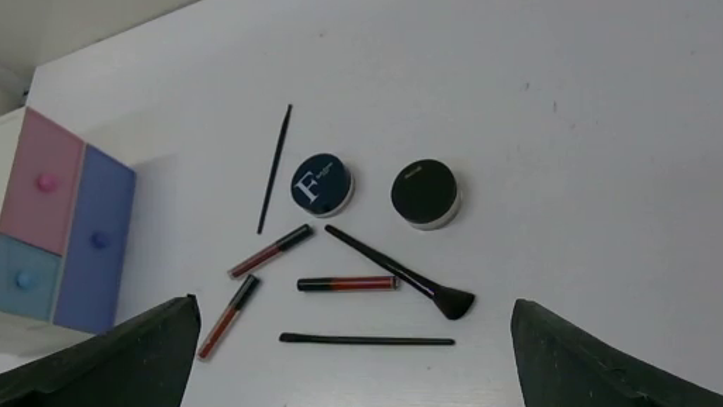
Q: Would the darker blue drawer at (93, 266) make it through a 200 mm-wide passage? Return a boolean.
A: True
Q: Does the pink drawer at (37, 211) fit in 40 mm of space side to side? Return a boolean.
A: False
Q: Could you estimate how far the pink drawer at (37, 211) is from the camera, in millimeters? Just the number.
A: 588
